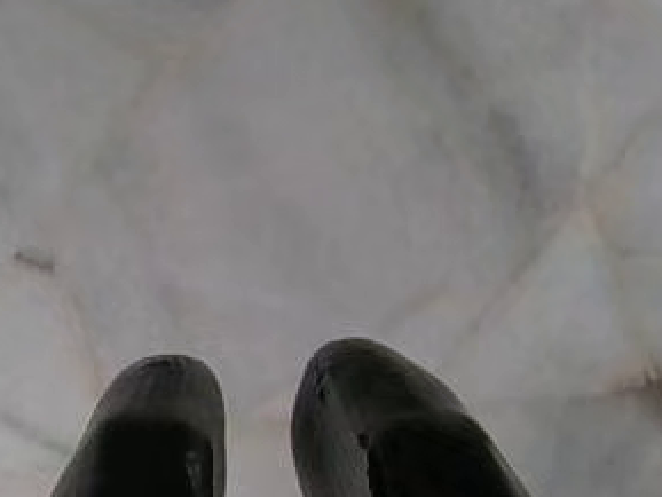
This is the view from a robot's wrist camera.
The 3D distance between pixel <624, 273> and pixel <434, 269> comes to 13.3 cm.
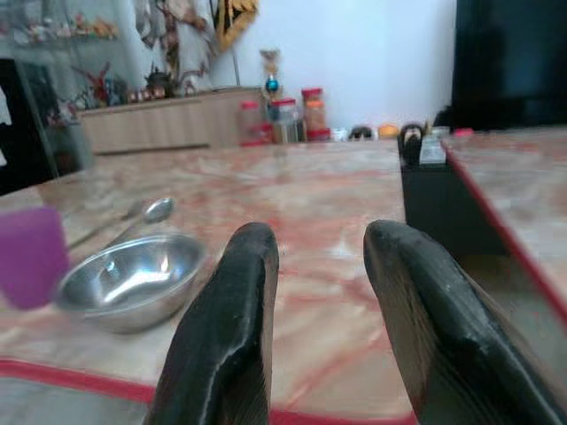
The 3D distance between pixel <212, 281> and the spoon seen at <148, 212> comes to 50.6 cm.
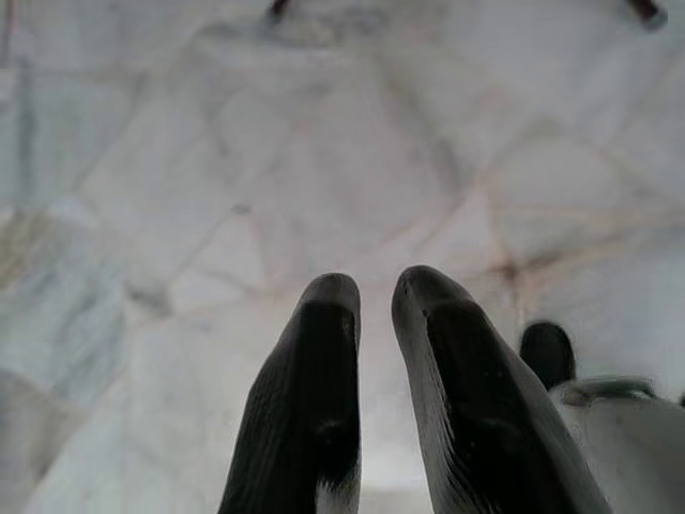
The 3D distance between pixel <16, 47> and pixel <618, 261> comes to 132.5 cm.
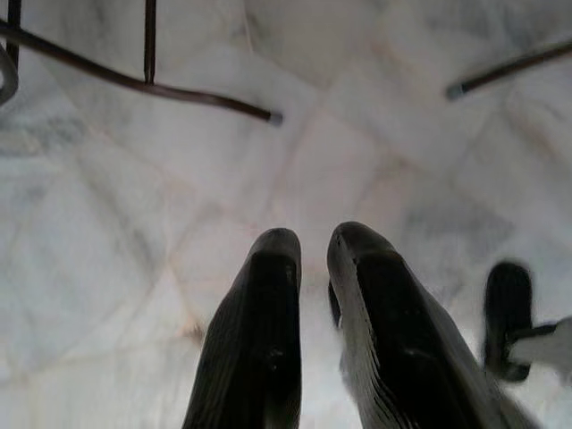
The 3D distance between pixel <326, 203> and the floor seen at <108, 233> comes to 44.7 cm.
